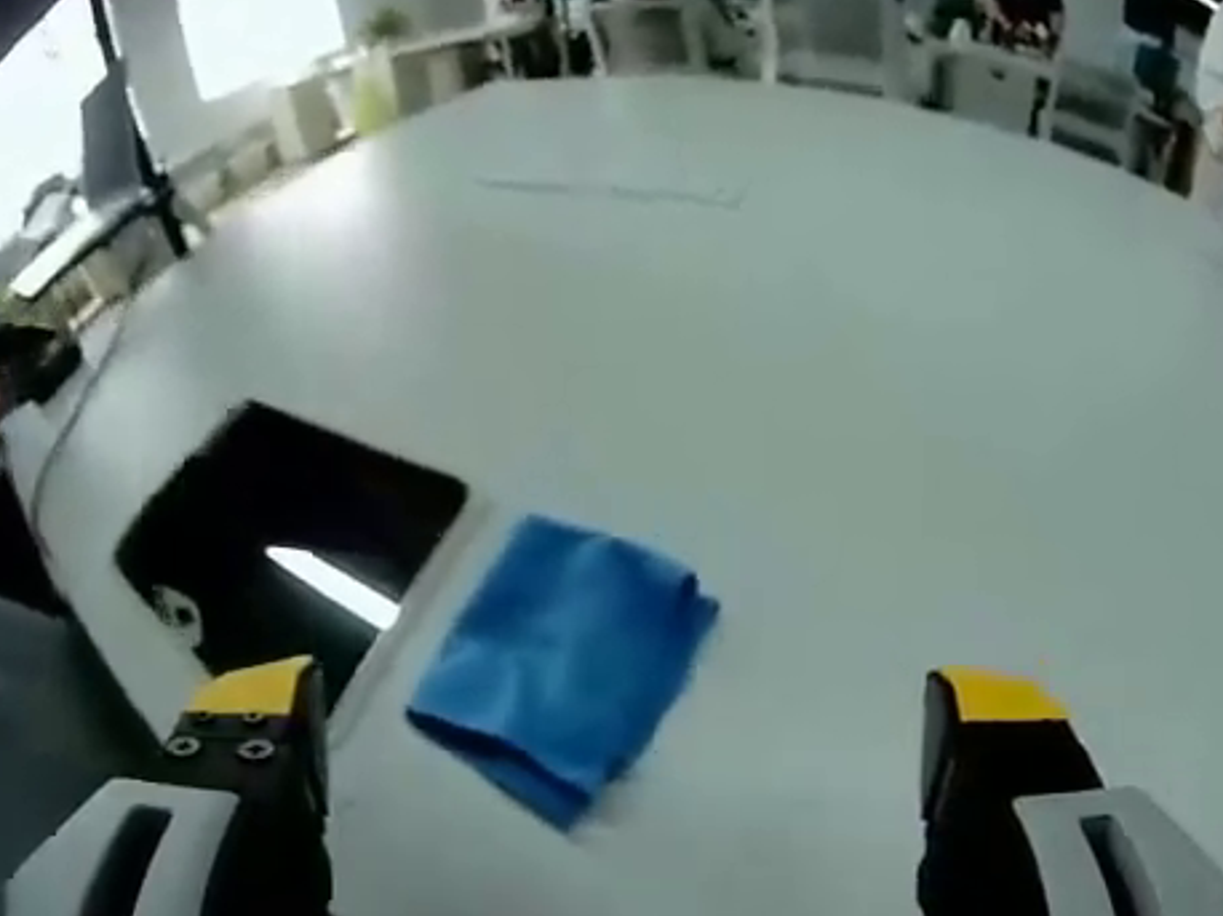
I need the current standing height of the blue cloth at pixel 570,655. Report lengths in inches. 1.0
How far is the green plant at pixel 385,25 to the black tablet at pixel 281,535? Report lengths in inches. 183.1
